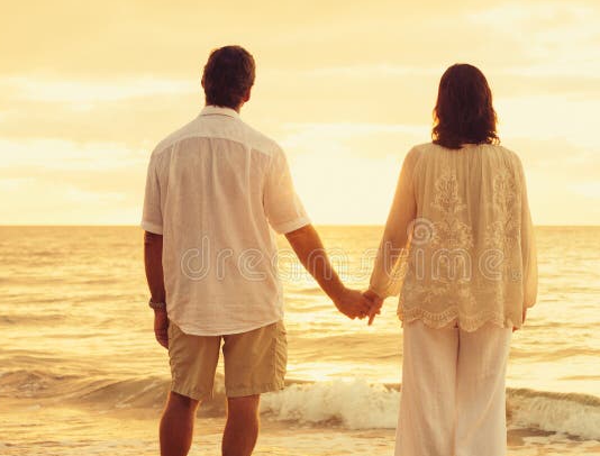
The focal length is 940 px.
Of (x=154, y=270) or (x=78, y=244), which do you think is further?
(x=78, y=244)

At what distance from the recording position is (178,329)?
3.90 m

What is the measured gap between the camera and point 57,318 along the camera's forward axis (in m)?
19.5

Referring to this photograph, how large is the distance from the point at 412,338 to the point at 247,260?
756 mm

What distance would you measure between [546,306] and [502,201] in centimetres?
1623

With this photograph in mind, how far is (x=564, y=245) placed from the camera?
58466 mm

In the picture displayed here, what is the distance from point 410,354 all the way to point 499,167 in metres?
0.85

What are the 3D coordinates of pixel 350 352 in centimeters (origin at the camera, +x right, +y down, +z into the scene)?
(71, 177, 1341)

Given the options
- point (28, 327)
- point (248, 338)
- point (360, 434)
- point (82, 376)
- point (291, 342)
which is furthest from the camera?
point (28, 327)

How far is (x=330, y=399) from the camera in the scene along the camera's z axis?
8.79 metres

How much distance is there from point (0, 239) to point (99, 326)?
63.9 meters

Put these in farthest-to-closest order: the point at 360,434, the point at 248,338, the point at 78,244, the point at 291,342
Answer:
the point at 78,244
the point at 291,342
the point at 360,434
the point at 248,338

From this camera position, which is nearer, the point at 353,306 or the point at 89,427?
the point at 353,306

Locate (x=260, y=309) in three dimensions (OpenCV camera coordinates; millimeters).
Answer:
(-160, 328, 3805)

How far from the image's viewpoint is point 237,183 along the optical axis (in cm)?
379

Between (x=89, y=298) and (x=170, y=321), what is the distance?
21099mm

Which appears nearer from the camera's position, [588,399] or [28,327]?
[588,399]

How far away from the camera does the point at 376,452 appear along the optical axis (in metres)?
7.09

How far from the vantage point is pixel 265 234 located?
3.83m

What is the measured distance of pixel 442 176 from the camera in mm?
3806

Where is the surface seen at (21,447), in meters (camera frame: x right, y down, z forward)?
(-2.04, 1.62, 7.04)

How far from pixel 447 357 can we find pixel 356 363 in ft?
28.3

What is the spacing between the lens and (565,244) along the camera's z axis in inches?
2373
